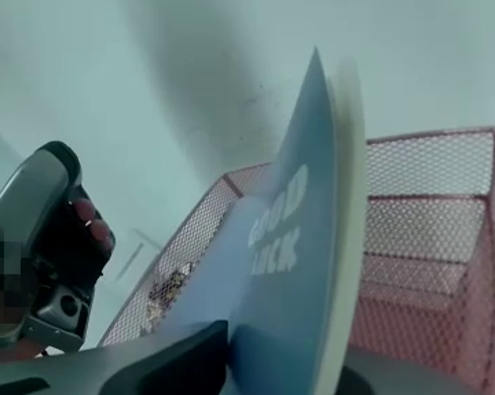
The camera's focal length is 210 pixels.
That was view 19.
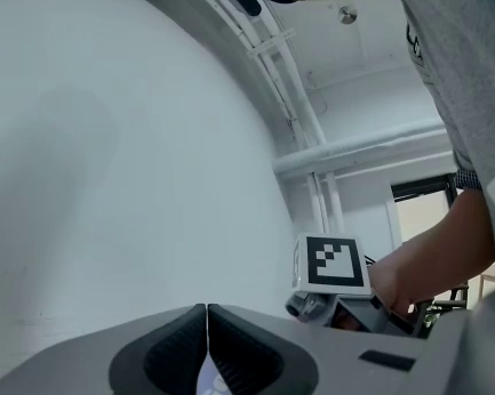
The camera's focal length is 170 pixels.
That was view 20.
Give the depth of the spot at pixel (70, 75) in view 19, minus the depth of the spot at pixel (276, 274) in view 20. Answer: -679 millimetres
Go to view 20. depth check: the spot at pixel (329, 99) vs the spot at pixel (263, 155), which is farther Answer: the spot at pixel (329, 99)
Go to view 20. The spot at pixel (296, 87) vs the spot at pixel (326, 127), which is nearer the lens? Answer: the spot at pixel (296, 87)
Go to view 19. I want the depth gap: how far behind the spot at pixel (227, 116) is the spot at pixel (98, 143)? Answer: approximately 275 millimetres
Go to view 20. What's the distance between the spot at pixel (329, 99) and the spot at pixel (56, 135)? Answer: approximately 2299 millimetres
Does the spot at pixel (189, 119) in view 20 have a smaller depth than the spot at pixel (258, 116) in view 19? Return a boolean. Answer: false
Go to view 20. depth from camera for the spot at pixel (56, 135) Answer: approximately 211 millimetres
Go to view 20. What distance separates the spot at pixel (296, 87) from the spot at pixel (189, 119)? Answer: approximately 1280 millimetres
